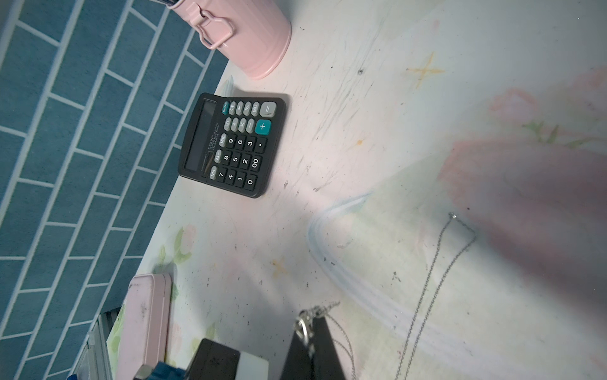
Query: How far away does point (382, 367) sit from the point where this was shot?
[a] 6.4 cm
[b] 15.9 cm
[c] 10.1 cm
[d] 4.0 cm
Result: b
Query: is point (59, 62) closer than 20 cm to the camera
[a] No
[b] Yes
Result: a
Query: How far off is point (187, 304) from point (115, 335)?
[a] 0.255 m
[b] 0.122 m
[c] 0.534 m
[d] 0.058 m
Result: a
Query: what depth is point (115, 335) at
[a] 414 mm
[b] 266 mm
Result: a
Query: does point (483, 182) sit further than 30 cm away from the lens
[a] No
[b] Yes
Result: a
